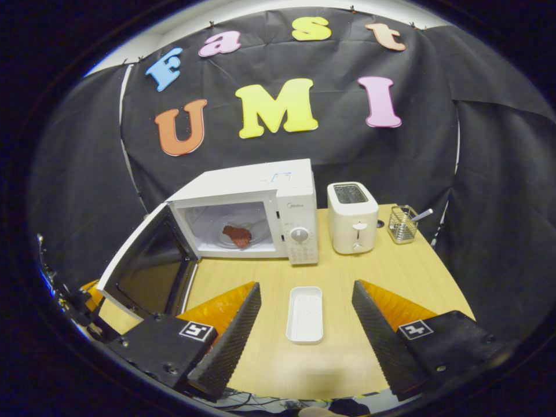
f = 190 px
So how far away from us is point (167, 152) in this picture? I need it in m.
=> 0.848 meters
Give the 3D distance separating point (178, 123) and point (242, 87). I need it in m.
=> 0.389 meters
If you stretched a string from point (343, 100) straight to point (167, 152), how long would it be? I need it in m.
=> 0.934 meters
